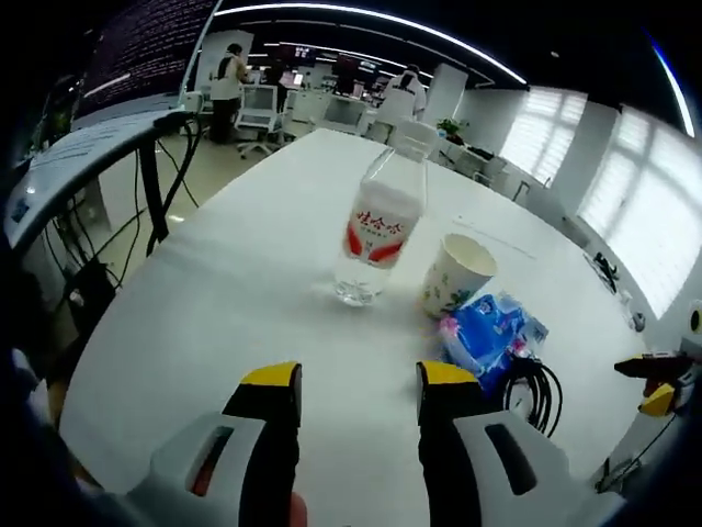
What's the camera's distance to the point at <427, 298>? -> It's roughly 0.247 meters from the lens.
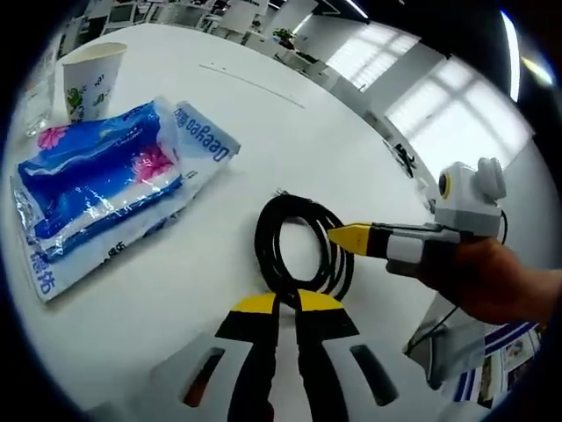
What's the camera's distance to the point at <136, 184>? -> It's roughly 0.098 meters from the lens.
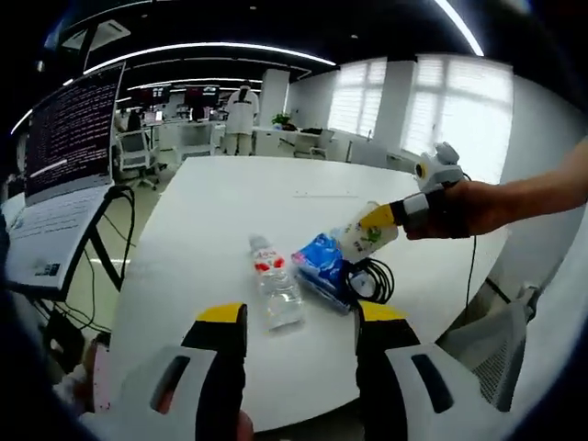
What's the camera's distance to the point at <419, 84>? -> It's roughly 2.104 meters from the lens.
